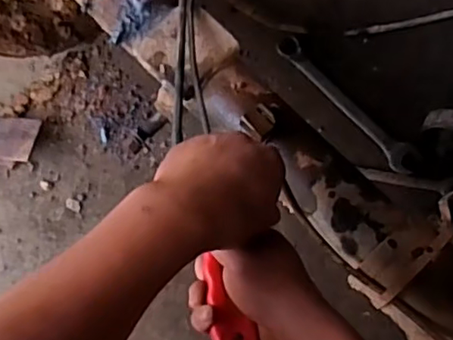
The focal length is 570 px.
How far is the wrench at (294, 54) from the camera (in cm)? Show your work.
Edge pixels: (283, 38), (415, 171)
True size across the line of sight ≈ 25.8 cm
Size in the image = sqrt((415 - 283)^2 + (171 - 38)^2) = 187 px
Depth = focal length * true size / size in the image = 570 * 25.8 / 187 = 78.6 cm
